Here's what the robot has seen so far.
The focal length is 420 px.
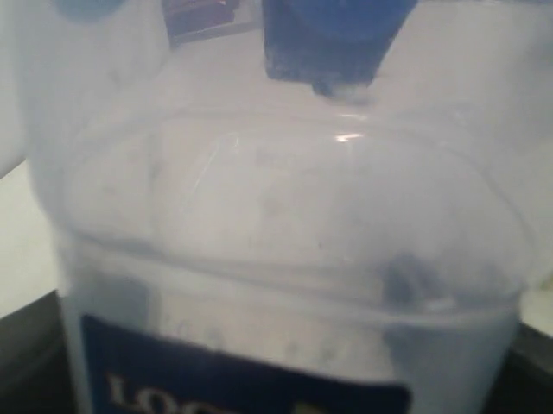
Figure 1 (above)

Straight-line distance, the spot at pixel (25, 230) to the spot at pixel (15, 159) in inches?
7.0
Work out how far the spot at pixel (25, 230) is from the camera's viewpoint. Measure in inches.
14.0
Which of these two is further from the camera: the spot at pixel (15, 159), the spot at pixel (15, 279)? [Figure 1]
spot at pixel (15, 159)
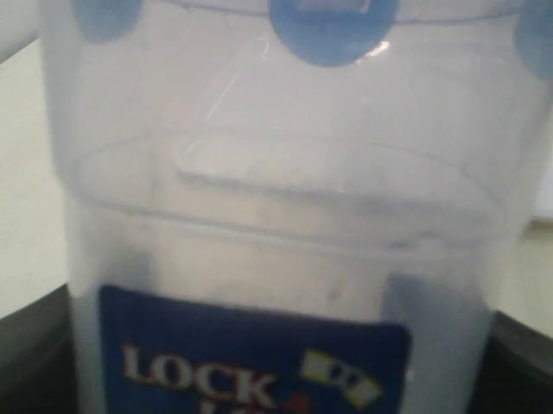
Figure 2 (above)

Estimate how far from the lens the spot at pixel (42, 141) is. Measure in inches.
12.4
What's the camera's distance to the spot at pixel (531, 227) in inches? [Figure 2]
8.4
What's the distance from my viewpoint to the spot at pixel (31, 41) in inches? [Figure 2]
18.4
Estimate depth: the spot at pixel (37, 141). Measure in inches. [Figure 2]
12.4
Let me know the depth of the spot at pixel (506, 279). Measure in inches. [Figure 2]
7.6
